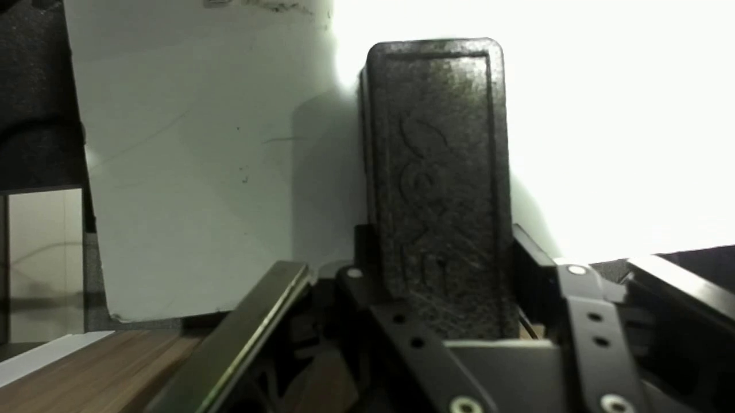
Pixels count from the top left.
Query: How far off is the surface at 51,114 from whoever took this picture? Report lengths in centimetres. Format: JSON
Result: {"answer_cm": 24.0}
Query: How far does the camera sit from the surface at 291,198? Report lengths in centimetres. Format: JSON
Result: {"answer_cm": 18.7}
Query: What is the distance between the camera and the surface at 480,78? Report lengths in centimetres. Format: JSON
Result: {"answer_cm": 15.1}
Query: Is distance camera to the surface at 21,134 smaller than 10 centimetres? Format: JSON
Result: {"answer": false}
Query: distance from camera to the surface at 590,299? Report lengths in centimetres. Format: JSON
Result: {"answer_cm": 10.6}
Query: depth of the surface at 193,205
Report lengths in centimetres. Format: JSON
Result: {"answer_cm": 18.9}
